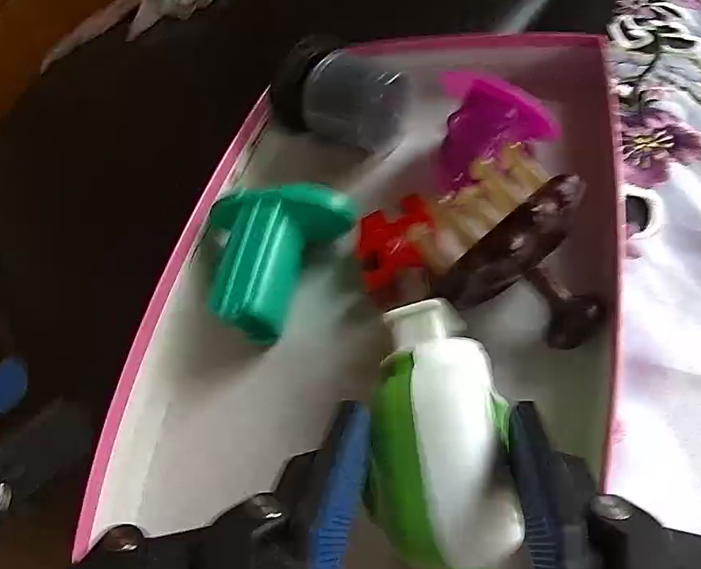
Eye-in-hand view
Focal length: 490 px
1. Is a pink box visible?
Yes
2. Locate the dark jar with one point.
(344, 103)
3. Quick check: how far is the spot at (392, 10) from the teal spool at (264, 260)? Answer in m.
Approx. 0.259 meters
4. Locate a brown brush and estimate the distance from the camera (m).
(509, 238), 0.130 meters
